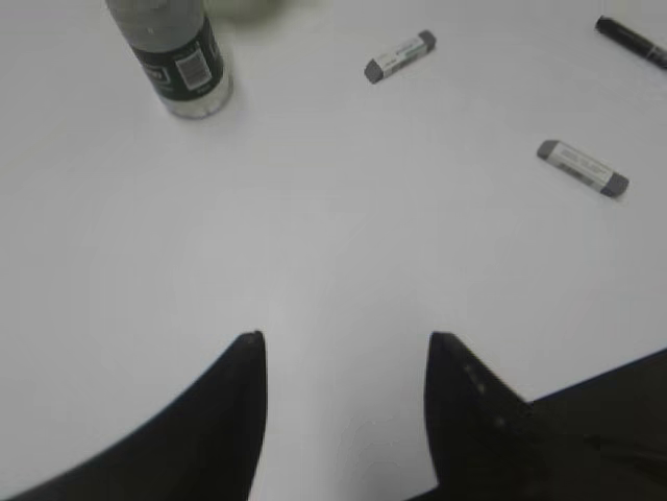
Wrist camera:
The spot at pixel (x=332, y=102) and the spot at pixel (x=611, y=275): which of them is farther from the lens?
=> The spot at pixel (x=332, y=102).
Measure how far the spot at pixel (x=332, y=102) and the spot at pixel (x=395, y=129) are from each other.
=> 2.3 inches.
Who's closer to the camera, the spot at pixel (x=379, y=406) or the spot at pixel (x=395, y=129)?
=> The spot at pixel (x=379, y=406).
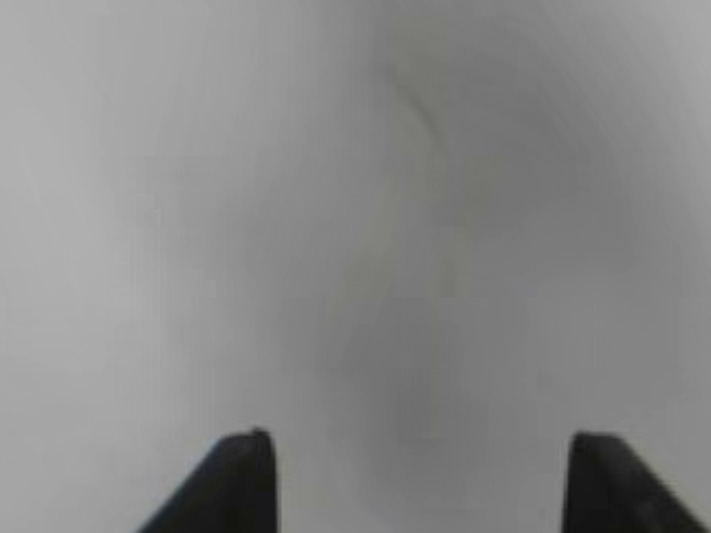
Measure how far the spot at pixel (x=60, y=498) and the spot at pixel (x=172, y=426) are from each other.
=> 1.3 inches.
